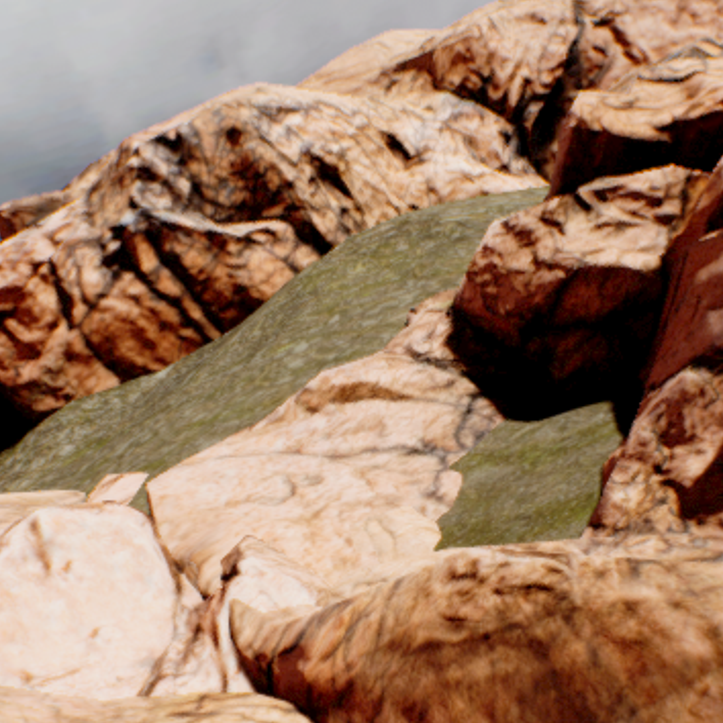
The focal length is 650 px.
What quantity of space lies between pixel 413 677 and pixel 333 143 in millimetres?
44520

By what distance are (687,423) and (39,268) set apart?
4439 centimetres

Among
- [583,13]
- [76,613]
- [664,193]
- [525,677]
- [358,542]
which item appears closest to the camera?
[525,677]

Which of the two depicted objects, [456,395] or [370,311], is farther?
[370,311]

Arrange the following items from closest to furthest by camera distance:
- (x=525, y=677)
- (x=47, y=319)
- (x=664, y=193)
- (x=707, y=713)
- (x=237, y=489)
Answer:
(x=707, y=713)
(x=525, y=677)
(x=237, y=489)
(x=664, y=193)
(x=47, y=319)

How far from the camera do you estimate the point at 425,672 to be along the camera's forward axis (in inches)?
265

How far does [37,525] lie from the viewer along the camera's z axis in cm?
1035

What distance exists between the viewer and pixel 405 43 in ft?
223

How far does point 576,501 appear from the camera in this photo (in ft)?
34.0

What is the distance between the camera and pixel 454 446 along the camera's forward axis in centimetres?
1540

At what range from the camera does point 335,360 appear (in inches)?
921

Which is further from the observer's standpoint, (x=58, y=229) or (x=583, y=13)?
(x=583, y=13)

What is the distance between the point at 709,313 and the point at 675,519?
373 cm

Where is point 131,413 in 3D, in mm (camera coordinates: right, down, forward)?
(-12409, 3017, 35570)

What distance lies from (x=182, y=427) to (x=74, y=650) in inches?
619

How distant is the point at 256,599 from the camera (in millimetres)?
9697

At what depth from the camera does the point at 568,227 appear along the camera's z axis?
646 inches

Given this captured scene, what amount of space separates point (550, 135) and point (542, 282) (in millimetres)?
48775

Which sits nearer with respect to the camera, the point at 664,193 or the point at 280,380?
the point at 664,193

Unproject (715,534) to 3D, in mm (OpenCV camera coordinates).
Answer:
(4050, 1982, 7177)

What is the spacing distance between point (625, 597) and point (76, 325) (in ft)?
138

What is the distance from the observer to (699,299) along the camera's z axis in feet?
35.5

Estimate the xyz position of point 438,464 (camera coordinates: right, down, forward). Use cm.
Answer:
(178, 244, 1487)
